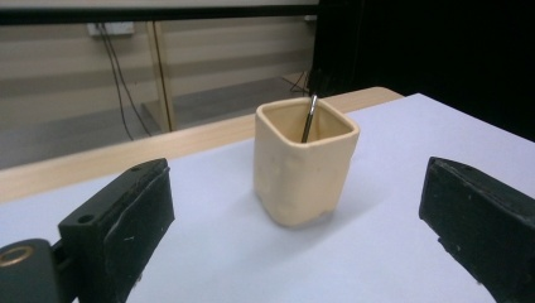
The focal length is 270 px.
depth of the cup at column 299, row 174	24.2 centimeters
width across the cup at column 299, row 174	9.7 centimeters
